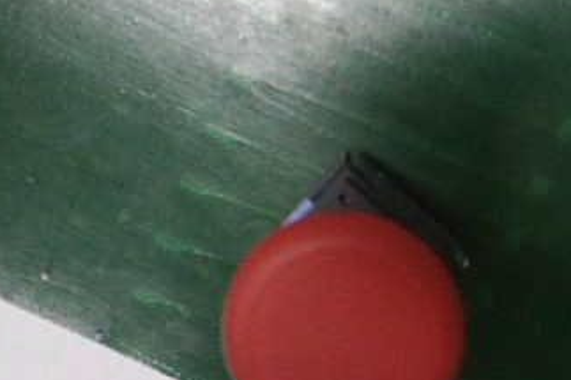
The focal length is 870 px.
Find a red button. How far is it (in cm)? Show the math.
Position in the image: (345, 319)
Edges: (227, 300), (458, 358)
Apparent size = √((458 − 227)² + (358 − 300)²) = 238 px
True size ≈ 4.0 cm
Depth = focal length × true size / apparent size = 870 × 4.0 / 238 = 14.6 cm
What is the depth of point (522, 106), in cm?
20.1
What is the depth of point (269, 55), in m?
0.201
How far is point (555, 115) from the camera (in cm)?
20.1
